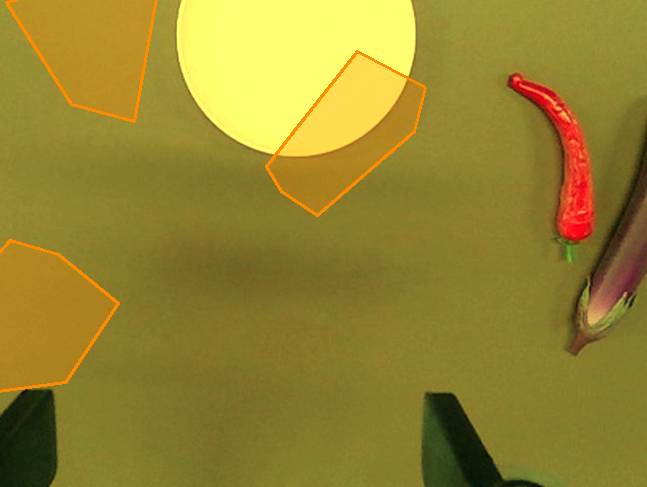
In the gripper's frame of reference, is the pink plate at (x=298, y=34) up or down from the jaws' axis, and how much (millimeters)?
up: 145 mm
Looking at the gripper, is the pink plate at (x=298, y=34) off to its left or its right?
right
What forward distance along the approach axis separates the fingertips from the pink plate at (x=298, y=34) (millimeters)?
~383 mm
